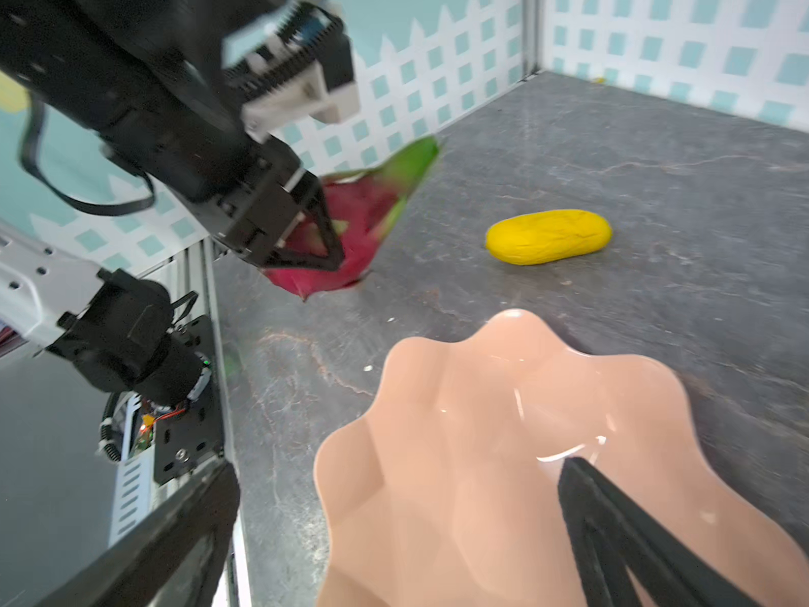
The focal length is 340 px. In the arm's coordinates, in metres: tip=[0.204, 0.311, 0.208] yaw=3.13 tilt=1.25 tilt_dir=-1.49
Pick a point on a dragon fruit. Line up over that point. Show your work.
Dragon fruit: pixel (367, 194)
Spot straight below the gripper: (473, 576)
Gap right in the picture ≈ -0.035 m
Gap up in the picture ≈ 0.224 m
Picture right, in the arm's axes = (cos(yaw), sin(yaw)) = (cos(3.13), sin(3.13)) = (-1.000, 0.012)
Picture up, in the arm's axes = (-sin(yaw), cos(yaw)) = (-0.012, -1.000)
Move = gap right * picture right + gap up * picture up = -0.035 * (-1.000, 0.012) + 0.224 * (-0.012, -1.000) = (0.032, -0.224) m
Target = tip + move = (0.204, 0.311) + (0.032, -0.224) = (0.236, 0.087) m
Length of the move = sqrt(0.032^2 + (-0.224)^2) = 0.226 m
Lined up before moving (within 0.02 m)? 0.226 >= 0.02, so no
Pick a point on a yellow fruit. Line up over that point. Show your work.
Yellow fruit: pixel (544, 237)
Spot straight below the gripper: (473, 576)
Gap right in the picture ≈ 0.119 m
Gap up in the picture ≈ 0.249 m
Picture right, in the arm's axes = (cos(yaw), sin(yaw)) = (cos(3.13), sin(3.13)) = (-1.000, 0.012)
Picture up, in the arm's axes = (-sin(yaw), cos(yaw)) = (-0.012, -1.000)
Move = gap right * picture right + gap up * picture up = 0.119 * (-1.000, 0.012) + 0.249 * (-0.012, -1.000) = (-0.122, -0.248) m
Target = tip + move = (0.204, 0.311) + (-0.122, -0.248) = (0.082, 0.063) m
Length of the move = sqrt((-0.122)^2 + (-0.248)^2) = 0.276 m
Lined up before moving (within 0.02 m)? 0.276 >= 0.02, so no
